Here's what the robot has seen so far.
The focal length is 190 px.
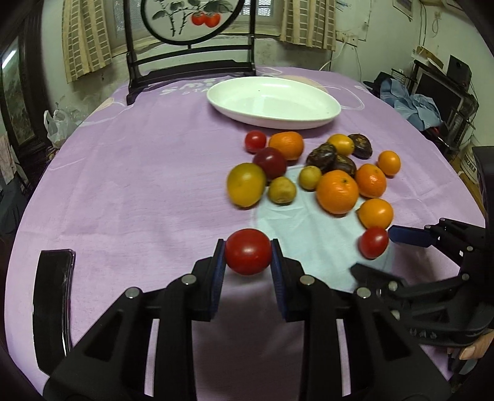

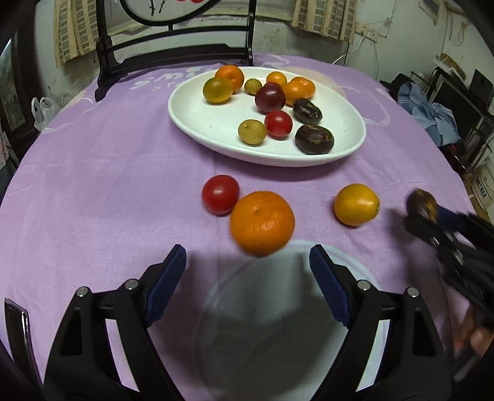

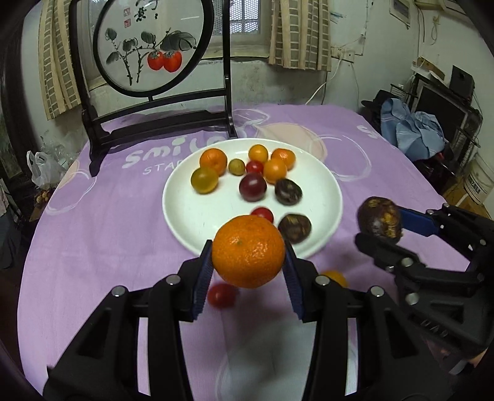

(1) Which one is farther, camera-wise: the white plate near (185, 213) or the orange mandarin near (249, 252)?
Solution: white plate
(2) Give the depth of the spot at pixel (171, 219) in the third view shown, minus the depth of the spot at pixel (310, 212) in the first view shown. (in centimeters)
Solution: 3.9
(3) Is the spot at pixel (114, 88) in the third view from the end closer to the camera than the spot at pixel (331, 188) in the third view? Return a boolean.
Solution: false
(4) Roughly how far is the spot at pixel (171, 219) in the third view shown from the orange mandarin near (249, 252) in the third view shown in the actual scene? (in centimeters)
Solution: 16.0
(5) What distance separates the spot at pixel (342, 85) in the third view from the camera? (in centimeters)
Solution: 96.0
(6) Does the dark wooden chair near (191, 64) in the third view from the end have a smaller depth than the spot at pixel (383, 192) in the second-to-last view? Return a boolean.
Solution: false
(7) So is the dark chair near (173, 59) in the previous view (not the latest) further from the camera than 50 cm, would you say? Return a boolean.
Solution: false
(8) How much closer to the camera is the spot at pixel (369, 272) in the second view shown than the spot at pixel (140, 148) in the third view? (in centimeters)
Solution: 26.3
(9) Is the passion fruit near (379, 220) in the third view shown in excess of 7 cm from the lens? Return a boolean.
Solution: true
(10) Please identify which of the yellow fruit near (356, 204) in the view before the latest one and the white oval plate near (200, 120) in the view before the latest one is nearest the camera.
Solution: yellow fruit
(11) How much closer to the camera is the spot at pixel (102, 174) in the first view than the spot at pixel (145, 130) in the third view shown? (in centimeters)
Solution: 17.4
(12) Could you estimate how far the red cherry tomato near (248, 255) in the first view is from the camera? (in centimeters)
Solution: 9.8
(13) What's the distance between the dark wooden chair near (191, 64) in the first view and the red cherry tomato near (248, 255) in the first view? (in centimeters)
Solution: 54.1
